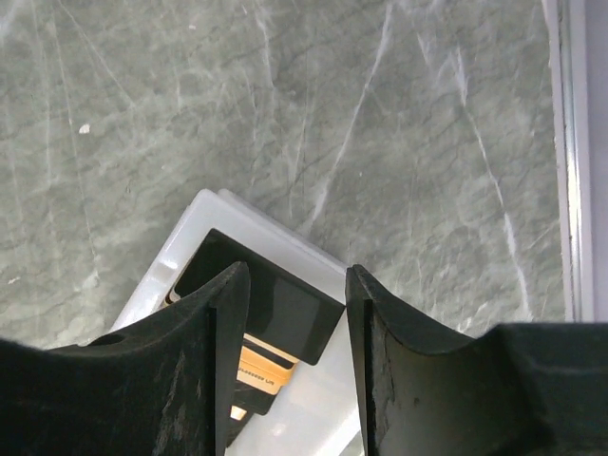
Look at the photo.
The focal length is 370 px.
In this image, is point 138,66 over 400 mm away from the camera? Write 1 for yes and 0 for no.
0
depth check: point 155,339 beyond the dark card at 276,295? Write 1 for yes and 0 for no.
0
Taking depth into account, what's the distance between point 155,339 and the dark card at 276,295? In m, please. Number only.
0.130
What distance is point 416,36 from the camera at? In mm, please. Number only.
204
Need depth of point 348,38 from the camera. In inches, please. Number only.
7.8
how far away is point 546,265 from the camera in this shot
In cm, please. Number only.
26.5
